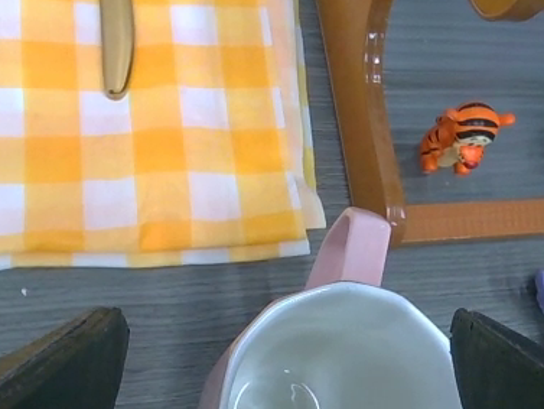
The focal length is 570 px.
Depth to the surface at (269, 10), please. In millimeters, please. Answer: 335
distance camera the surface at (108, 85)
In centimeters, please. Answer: 29.9
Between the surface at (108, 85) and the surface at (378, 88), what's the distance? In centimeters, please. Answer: 13.7
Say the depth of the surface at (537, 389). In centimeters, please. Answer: 9.4
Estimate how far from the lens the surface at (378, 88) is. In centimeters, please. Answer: 28.9
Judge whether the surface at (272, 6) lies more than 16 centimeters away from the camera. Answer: yes
